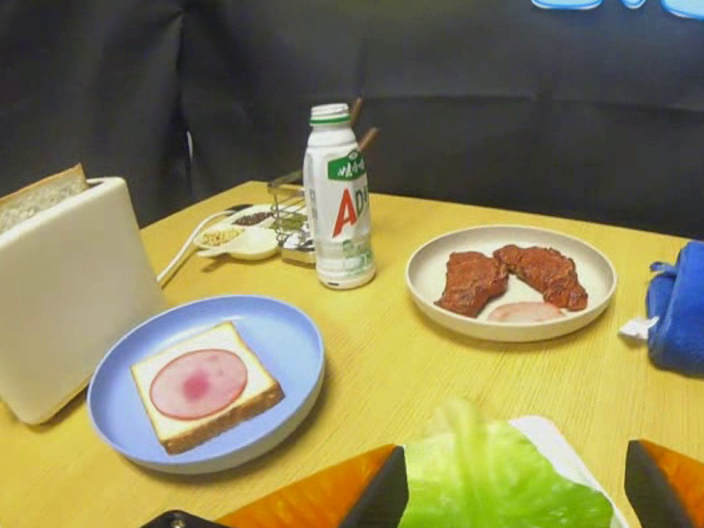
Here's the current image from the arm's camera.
So how far away from us is the white bottle at x=336, y=198 in this picture, in centimetres? Answer: 43.1 cm.
The beige plate at x=590, y=279 is how far from the camera, in centimetres? Answer: 40.0 cm.
I'm checking: the blue plate at x=282, y=344 further than 20 cm from the camera? Answer: Yep.
